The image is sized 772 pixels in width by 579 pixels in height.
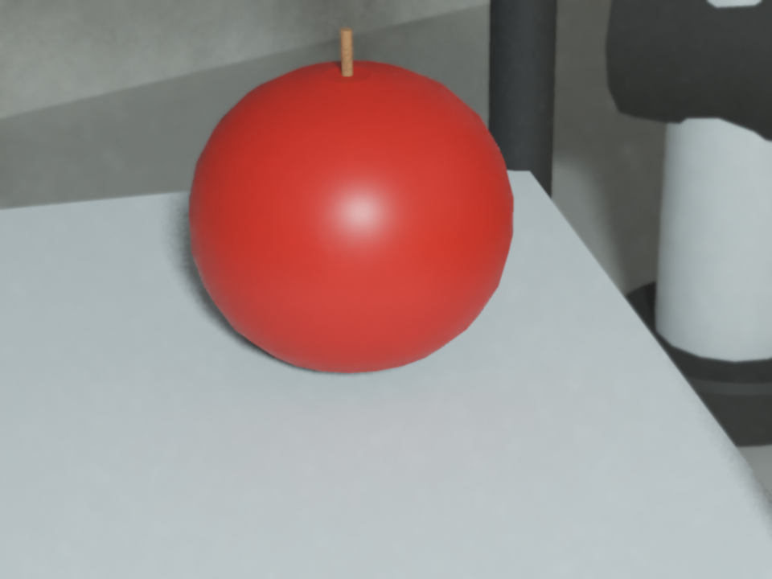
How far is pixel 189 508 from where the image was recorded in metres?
0.346

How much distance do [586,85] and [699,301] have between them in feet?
1.578

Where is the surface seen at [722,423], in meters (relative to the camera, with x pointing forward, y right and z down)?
(0.813, 0.159, 0.063)

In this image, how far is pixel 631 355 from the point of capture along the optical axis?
1.313ft

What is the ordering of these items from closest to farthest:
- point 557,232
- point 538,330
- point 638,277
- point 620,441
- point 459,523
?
point 459,523 < point 620,441 < point 538,330 < point 557,232 < point 638,277

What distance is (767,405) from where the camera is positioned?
2.652ft

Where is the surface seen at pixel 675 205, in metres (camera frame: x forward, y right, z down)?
(0.814, 0.137, -0.040)

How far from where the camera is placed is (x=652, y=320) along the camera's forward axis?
0.865 m

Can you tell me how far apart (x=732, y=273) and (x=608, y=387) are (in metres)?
0.436

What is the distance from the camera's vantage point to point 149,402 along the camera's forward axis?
0.384 m

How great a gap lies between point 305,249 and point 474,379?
0.192 feet

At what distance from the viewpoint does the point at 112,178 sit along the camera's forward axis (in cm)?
113.2

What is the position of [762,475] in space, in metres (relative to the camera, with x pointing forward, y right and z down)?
(0.800, 0.175, 0.087)

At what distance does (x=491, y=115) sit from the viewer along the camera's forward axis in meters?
0.498

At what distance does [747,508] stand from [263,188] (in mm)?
118

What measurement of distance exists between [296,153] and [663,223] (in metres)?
0.495

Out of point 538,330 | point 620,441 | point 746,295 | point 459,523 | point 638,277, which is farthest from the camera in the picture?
point 638,277

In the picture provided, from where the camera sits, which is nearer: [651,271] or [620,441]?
[620,441]

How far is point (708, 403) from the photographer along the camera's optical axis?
811mm

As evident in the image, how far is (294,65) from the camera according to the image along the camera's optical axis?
1.326 metres

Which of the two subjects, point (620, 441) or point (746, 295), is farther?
point (746, 295)

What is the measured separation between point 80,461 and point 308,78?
0.096m

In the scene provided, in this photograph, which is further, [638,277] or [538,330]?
[638,277]
